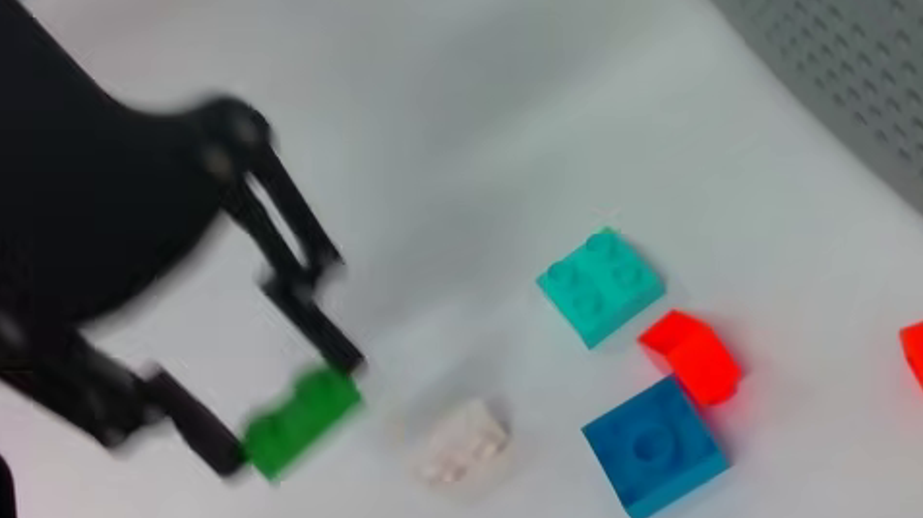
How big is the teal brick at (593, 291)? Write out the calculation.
Real size: about 3.2 cm
Endpoints: (564, 314), (642, 254)
Size in pixels = sqrt((642 - 564)^2 + (314 - 254)^2) = 98 px
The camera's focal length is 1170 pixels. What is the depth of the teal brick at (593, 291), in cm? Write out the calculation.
Depth = focal length * real size / size in pixels = 1170 * 3.2 / 98 = 38.2 cm
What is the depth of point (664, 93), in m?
0.44
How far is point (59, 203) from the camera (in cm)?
28.6
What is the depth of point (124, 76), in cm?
59.7
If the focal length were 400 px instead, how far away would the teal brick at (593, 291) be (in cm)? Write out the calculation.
Depth = focal length * real size / size in pixels = 400 * 3.2 / 98 = 13.1 cm
